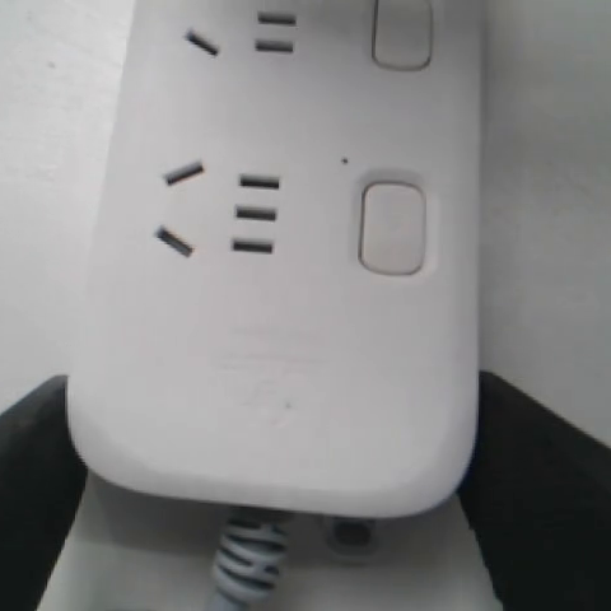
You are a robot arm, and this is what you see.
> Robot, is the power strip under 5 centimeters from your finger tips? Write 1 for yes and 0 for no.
1
